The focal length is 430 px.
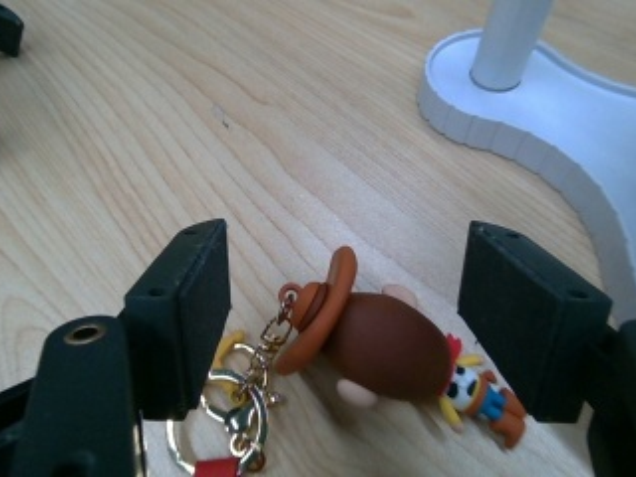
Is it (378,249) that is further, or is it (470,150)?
(470,150)

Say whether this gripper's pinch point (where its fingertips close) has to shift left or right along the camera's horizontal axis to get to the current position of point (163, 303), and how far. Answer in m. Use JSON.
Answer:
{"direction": "left", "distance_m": 0.032}

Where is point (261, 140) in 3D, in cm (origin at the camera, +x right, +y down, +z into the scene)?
(-2.4, -4.2, 18.5)

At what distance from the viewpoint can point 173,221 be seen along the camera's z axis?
0.166 metres

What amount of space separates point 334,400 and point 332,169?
89mm

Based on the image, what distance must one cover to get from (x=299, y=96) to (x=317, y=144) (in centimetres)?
3.1

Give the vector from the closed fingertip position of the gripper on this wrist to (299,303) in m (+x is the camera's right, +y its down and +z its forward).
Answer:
(-0.012, 0.009, 0.003)

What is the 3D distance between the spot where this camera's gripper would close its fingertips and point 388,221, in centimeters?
5.4

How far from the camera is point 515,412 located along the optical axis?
0.118 meters

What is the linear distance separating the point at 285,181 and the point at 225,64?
0.081 metres

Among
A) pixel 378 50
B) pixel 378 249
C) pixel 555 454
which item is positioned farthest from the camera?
pixel 378 50

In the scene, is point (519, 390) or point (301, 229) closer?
point (519, 390)

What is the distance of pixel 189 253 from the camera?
0.086m

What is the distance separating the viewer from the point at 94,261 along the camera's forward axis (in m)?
0.159

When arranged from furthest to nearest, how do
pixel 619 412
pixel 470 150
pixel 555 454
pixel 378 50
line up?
pixel 378 50, pixel 470 150, pixel 555 454, pixel 619 412

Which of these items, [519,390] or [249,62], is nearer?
[519,390]

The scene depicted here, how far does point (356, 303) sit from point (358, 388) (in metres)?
0.023

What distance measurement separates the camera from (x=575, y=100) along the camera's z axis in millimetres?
168

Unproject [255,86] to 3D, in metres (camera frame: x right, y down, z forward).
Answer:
(-0.030, -0.072, 0.203)

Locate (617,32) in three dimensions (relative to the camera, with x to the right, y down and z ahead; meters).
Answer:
(0.143, -0.098, 0.207)

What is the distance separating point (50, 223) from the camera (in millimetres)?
169

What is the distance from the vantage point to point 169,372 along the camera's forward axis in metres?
0.073

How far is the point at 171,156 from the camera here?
0.601 feet

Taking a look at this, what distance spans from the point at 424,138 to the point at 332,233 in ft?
0.195

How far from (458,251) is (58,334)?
125 mm

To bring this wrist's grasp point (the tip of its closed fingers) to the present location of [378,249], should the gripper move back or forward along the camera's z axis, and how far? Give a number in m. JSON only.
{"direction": "forward", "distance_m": 0.042}

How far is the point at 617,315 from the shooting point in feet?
0.443
